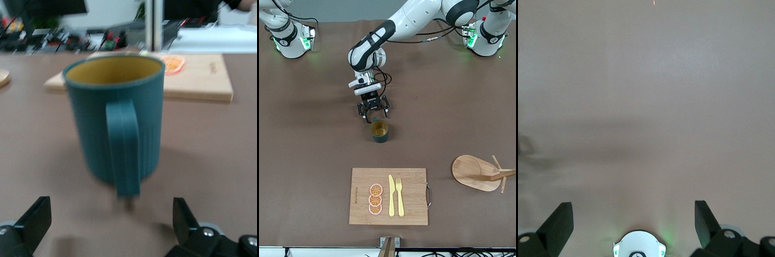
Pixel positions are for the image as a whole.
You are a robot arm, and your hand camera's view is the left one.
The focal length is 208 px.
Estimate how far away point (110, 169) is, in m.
0.174
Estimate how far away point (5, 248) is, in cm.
8.7
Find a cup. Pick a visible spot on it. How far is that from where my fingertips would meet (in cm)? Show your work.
Where the fingertips would meet: pixel (111, 209), depth ~ 16.4 cm
Cup: pixel (115, 118), depth ~ 12.7 cm
Ahead = object depth - fingertip depth = 12.7 - 16.4 = -3.7 cm
Right of the fingertips ~ 0.5 cm
Down from the fingertips ~ -7.0 cm
Distance = sqrt(ahead**2 + right**2 + down**2) = sqrt((-3.7)**2 + 0.5**2 + (-7.0)**2) = 7.9 cm
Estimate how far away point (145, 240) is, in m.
0.145
